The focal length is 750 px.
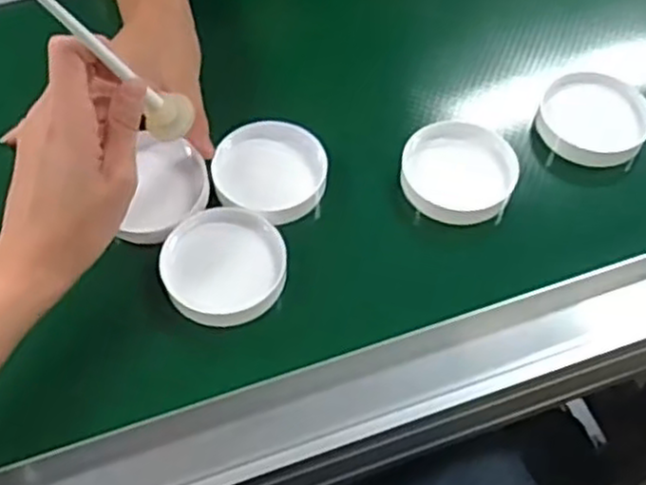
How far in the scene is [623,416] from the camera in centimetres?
100.5

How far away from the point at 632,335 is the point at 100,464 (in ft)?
1.057

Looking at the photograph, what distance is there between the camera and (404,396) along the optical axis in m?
0.441

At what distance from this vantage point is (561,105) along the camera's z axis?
562mm

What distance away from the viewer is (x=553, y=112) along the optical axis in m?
0.560

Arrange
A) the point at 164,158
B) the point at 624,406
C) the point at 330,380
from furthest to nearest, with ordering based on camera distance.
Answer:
1. the point at 624,406
2. the point at 164,158
3. the point at 330,380

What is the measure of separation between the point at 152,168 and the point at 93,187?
0.111 meters

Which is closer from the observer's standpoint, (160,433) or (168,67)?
(160,433)

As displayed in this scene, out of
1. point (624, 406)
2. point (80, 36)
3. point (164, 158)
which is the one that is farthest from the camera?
point (624, 406)

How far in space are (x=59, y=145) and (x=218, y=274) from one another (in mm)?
125

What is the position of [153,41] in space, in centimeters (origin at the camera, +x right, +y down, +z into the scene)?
(-12.0, -14.2, 52.9)

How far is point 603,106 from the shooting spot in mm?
553

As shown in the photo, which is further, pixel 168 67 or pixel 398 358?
pixel 168 67

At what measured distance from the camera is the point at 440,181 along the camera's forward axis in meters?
0.524

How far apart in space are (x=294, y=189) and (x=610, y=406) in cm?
70.3

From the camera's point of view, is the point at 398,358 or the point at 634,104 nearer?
the point at 398,358

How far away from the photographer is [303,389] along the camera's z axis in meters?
0.440

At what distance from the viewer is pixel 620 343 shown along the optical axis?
18.02 inches

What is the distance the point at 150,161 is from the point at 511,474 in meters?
0.325

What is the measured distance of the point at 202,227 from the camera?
0.482 m

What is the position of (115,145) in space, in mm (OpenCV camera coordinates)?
(-116, -54, 418)

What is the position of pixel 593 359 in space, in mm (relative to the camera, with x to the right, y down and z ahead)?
(164, 71, 459)

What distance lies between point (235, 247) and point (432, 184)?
0.481 ft
